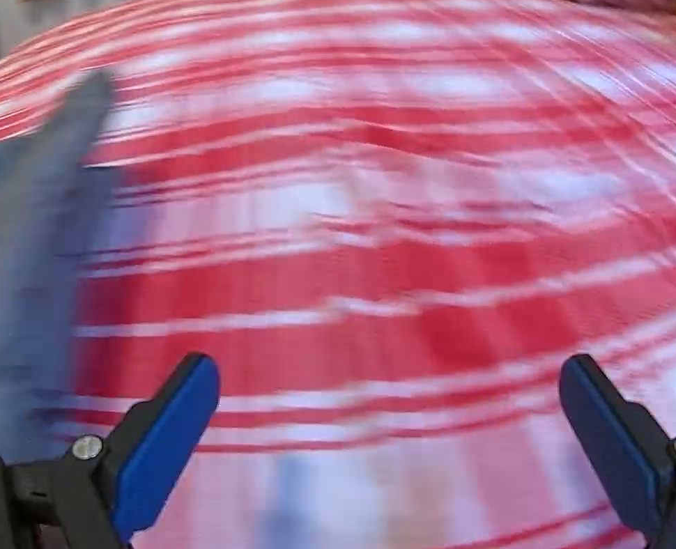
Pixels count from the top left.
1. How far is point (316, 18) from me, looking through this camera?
52.5 centimetres
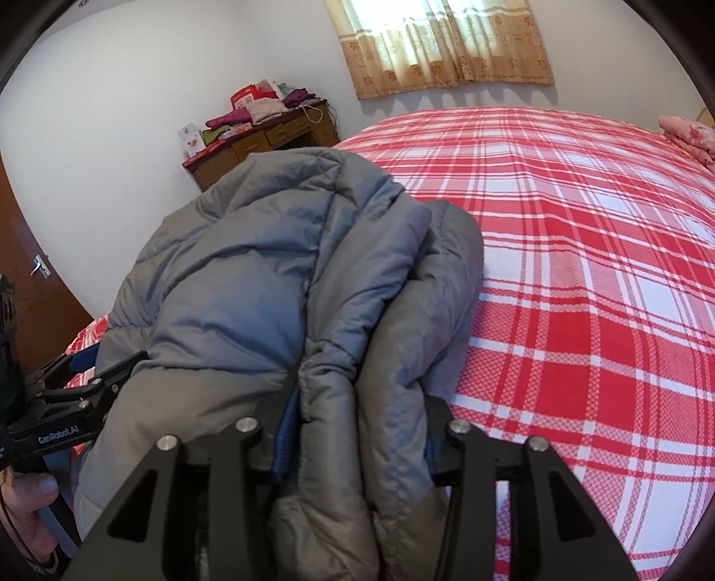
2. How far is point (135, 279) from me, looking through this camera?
17.8 centimetres
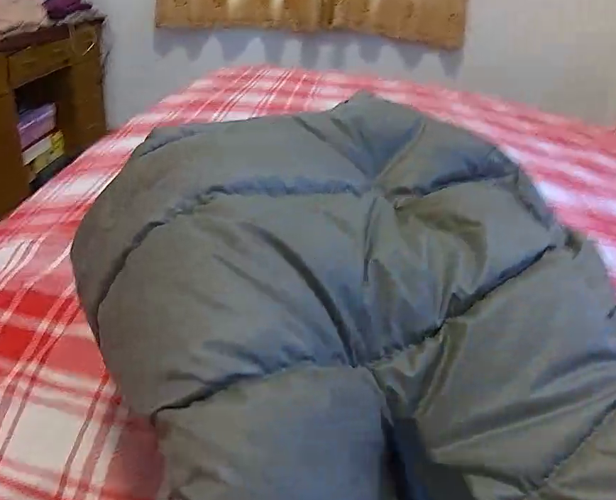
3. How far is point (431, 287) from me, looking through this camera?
13.7 centimetres
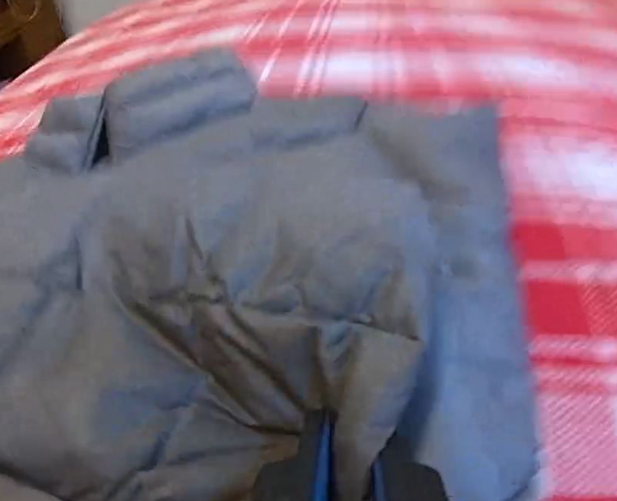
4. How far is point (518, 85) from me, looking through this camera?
33.7 centimetres
